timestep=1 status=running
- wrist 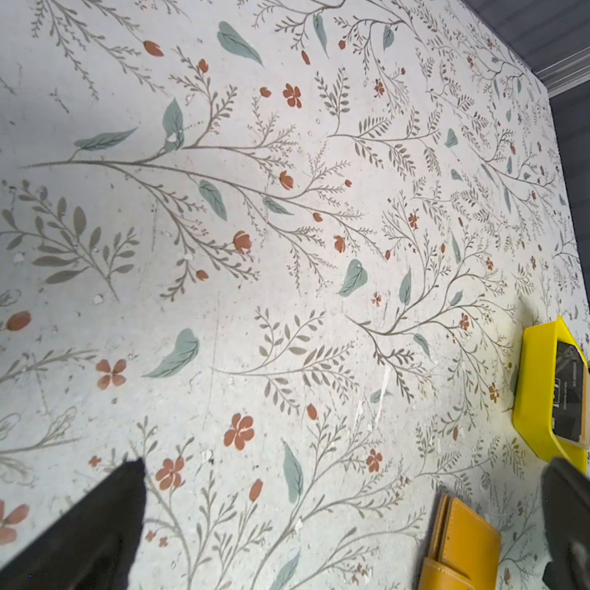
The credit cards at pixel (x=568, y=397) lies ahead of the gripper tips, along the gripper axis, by 24.2 cm.
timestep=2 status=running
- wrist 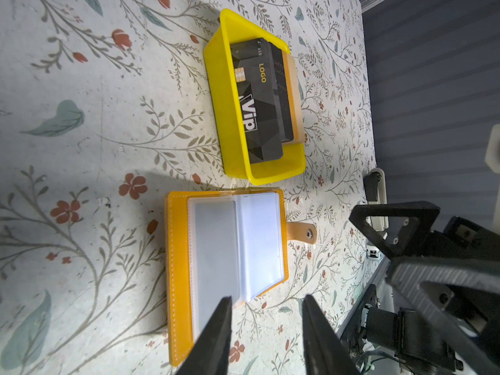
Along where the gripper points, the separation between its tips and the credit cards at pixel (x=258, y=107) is 14.2 cm.
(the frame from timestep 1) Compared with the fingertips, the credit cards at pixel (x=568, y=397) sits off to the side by 23.7 cm to the right.
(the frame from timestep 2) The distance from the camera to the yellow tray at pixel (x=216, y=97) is 18.7 cm.
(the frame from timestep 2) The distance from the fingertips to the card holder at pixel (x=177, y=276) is 7.3 cm.
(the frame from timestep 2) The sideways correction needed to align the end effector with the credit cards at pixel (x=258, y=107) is 0.4 cm to the left.
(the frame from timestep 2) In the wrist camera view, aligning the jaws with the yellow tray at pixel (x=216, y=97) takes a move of 4.2 cm to the left and 7.1 cm up.
